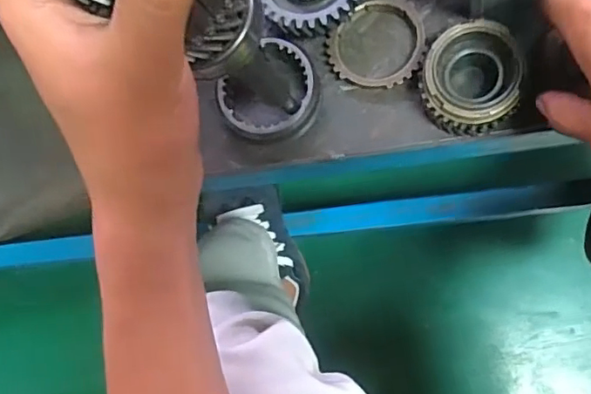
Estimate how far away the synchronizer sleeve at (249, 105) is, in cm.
36.4
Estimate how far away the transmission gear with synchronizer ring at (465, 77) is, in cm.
33.8
